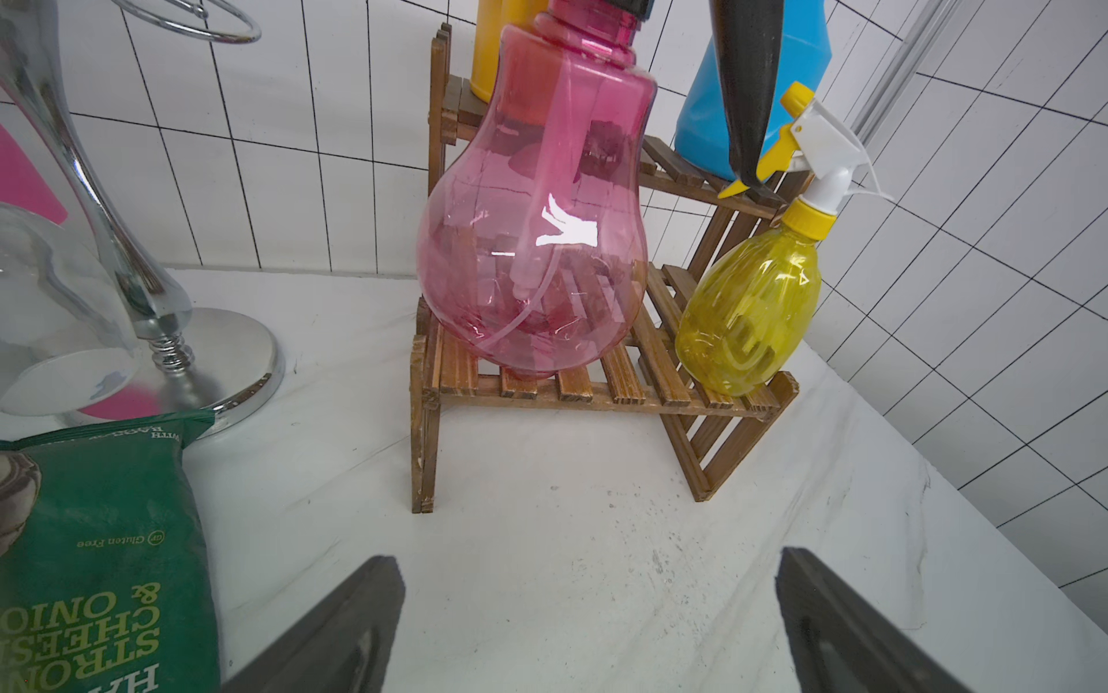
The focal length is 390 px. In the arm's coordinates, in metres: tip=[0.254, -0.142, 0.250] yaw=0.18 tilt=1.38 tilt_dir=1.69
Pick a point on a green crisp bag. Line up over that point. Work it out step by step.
Green crisp bag: pixel (133, 641)
Where the gripper would land: below the picture
Error right in the picture ≈ -0.181 m
Error up in the picture ≈ 0.029 m
Picture right, in the arm's axes = (cos(yaw), sin(yaw)) = (cos(0.18), sin(0.18)) = (0.984, 0.179)
Picture up, in the arm's axes = (-sin(yaw), cos(yaw)) = (-0.179, 0.984)
Move = error right × picture right + error up × picture up = -0.181 × (0.984, 0.179) + 0.029 × (-0.179, 0.984) = (-0.183, -0.004) m
Target = tip + move = (0.254, -0.142) + (-0.183, -0.004) = (0.071, -0.146) m
Distance to move = √((-0.183)² + (-0.004)²) = 0.183 m
Lined up already (within 0.02 m)? 0.183 ≥ 0.02, so no
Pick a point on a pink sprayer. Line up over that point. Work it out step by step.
Pink sprayer: pixel (532, 239)
Where the gripper would land: below the picture
Error right in the picture ≈ -0.025 m
Error up in the picture ≈ 0.150 m
Picture right, in the arm's axes = (cos(yaw), sin(yaw)) = (cos(0.18), sin(0.18)) = (0.984, 0.179)
Picture up, in the arm's axes = (-sin(yaw), cos(yaw)) = (-0.179, 0.984)
Move = error right × picture right + error up × picture up = -0.025 × (0.984, 0.179) + 0.150 × (-0.179, 0.984) = (-0.051, 0.143) m
Target = tip + move = (0.254, -0.142) + (-0.051, 0.143) = (0.203, 0.001) m
Distance to move = √((-0.051)² + 0.143²) = 0.152 m
Lined up already (within 0.02 m)? 0.152 ≥ 0.02, so no
